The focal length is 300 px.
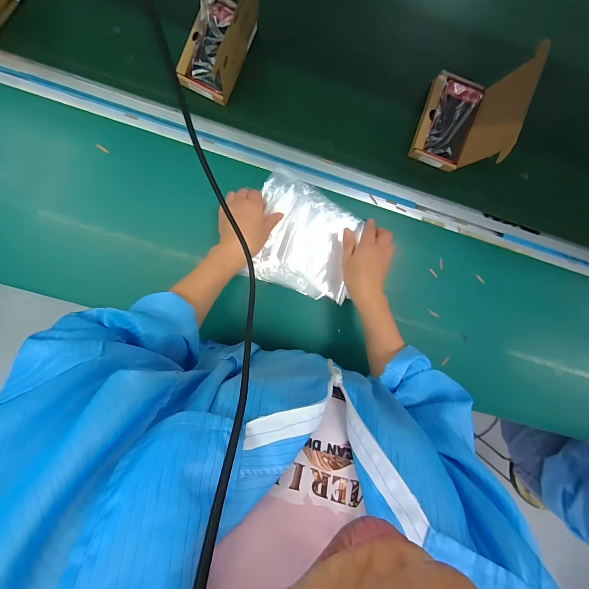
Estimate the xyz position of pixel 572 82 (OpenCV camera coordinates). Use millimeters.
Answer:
(714, -544, 768)

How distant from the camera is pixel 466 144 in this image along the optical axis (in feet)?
1.608

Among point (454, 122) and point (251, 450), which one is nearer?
point (251, 450)

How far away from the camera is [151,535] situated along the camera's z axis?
13.8 cm

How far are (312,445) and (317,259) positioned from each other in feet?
1.124

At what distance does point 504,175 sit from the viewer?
2.906 ft

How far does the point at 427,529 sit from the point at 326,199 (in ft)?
1.475

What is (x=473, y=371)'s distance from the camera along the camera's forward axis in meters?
0.921

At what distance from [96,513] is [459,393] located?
1.235ft

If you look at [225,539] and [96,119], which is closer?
[225,539]

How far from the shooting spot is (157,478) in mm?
158

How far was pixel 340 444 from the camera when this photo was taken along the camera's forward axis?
21.7 centimetres

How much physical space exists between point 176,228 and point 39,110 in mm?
248

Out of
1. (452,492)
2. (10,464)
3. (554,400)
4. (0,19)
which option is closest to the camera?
(10,464)

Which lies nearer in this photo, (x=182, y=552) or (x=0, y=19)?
(x=182, y=552)

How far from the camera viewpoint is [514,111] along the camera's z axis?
0.413 m

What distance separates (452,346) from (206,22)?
979 mm

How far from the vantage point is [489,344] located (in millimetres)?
874

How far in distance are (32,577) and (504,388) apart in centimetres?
105.9

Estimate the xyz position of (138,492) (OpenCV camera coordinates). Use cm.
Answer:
(-7.9, 10.0, 15.1)

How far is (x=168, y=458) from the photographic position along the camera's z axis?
0.547 ft

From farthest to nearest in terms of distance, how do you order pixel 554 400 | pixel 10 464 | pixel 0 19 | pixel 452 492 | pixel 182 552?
pixel 554 400 > pixel 0 19 > pixel 452 492 > pixel 10 464 > pixel 182 552

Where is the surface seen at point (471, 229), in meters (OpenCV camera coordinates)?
(0.324, -0.118, 0.545)
